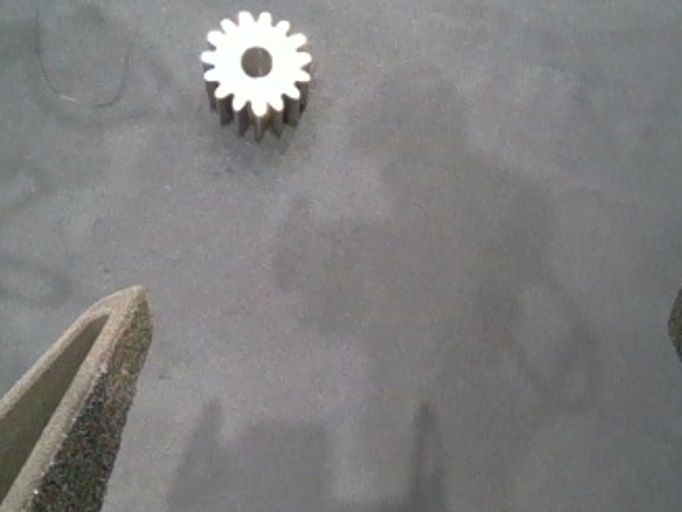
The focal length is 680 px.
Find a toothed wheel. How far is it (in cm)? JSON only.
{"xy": [258, 63], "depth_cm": 32.1}
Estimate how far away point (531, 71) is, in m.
0.35
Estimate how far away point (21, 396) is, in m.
0.10
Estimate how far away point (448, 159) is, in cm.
34.4
